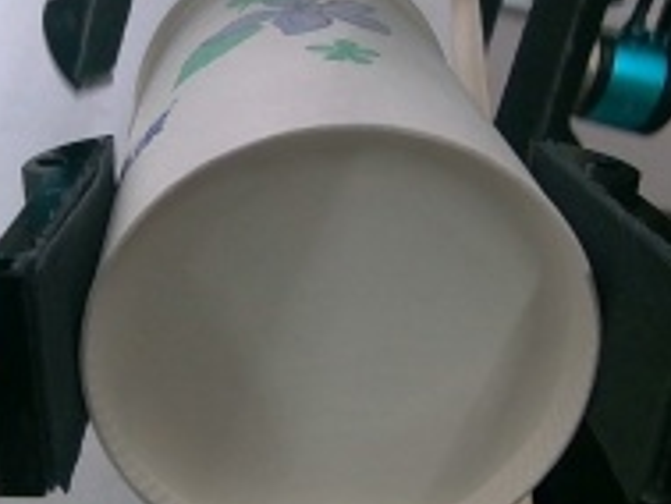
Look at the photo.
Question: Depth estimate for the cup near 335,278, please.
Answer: approx. 80 millimetres

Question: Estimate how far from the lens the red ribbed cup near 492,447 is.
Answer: I'd need a view that shows the red ribbed cup, and this one doesn't.

